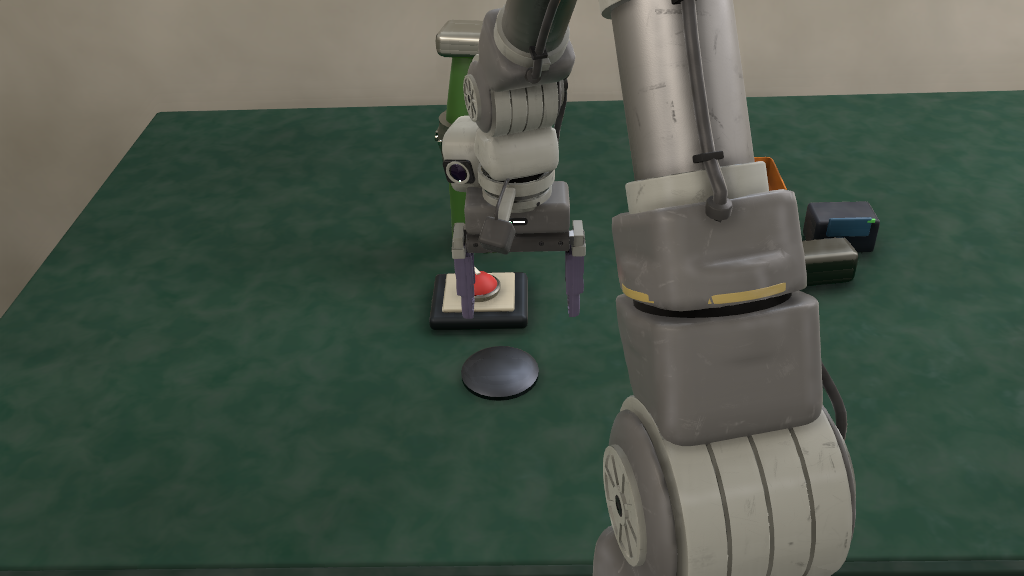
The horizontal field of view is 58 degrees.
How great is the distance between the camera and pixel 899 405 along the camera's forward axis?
1068 millimetres

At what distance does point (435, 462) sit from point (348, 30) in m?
1.290

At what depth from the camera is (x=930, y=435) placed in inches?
40.45

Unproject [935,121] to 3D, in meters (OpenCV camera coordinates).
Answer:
(0.767, -0.302, 1.661)

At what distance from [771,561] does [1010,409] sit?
744mm

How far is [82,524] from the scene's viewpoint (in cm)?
96.3

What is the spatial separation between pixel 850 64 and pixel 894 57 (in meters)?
0.096

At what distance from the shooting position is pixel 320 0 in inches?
78.12

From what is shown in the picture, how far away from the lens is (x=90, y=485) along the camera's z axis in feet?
3.304

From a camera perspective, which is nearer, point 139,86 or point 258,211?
point 258,211

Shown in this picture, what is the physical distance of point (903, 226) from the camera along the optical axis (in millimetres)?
1380

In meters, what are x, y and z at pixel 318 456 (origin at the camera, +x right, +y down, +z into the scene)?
(-0.218, 0.190, 1.031)

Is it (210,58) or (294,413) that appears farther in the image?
(210,58)

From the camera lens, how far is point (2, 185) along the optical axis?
2.262 m

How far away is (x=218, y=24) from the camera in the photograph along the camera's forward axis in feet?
6.621

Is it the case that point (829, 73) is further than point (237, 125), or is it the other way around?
point (829, 73)

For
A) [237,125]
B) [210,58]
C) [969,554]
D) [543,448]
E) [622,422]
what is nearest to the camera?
[622,422]

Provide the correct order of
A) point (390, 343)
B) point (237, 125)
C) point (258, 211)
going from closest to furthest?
point (390, 343)
point (258, 211)
point (237, 125)

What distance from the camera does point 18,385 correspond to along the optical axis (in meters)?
1.148

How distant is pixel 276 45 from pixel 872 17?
51.58 inches

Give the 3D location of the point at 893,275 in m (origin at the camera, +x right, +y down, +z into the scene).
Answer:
(0.532, -0.017, 1.278)

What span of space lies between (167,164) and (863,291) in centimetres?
117.1

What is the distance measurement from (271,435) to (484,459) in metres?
0.252
